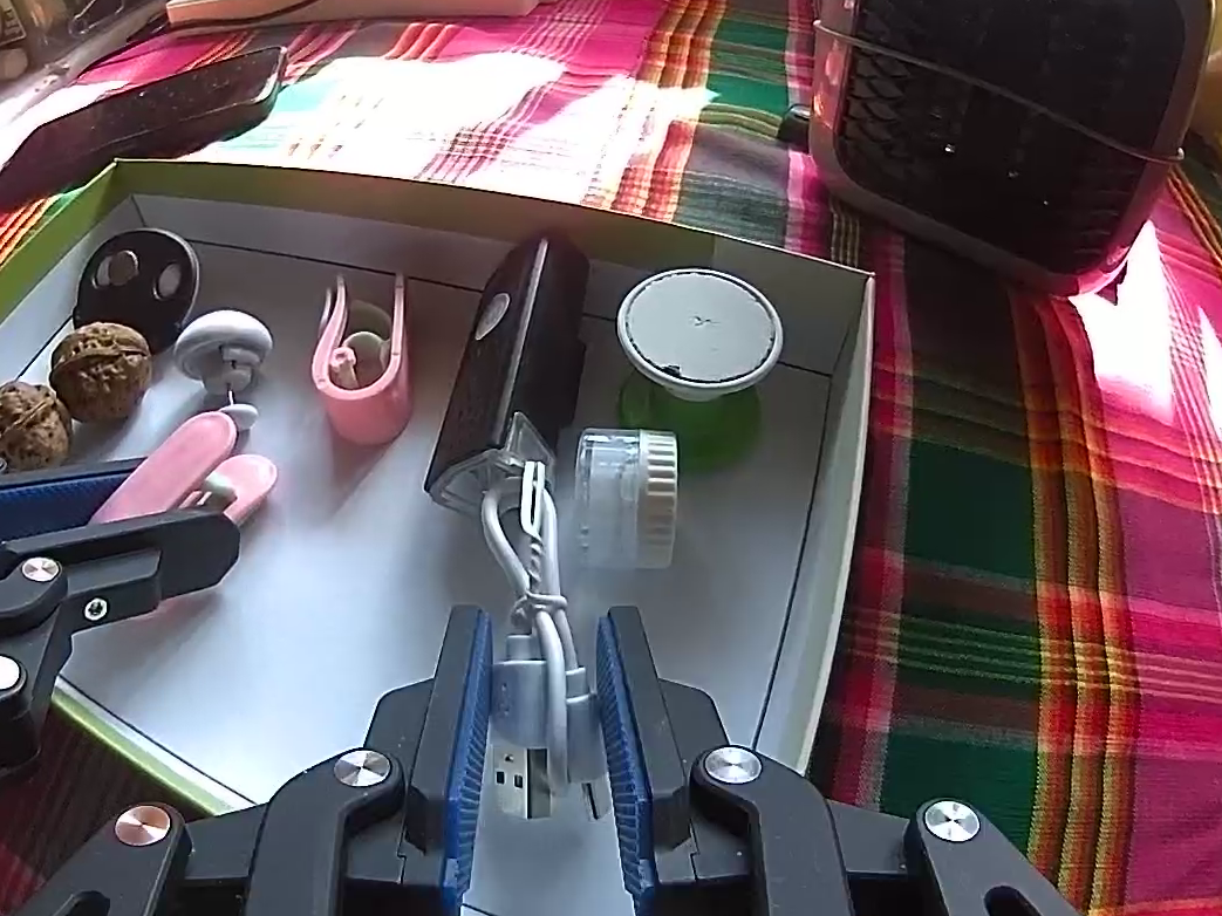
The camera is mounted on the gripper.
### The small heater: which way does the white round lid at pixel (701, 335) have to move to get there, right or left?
Right

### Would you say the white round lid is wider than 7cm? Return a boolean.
False

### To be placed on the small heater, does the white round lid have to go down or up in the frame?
Up

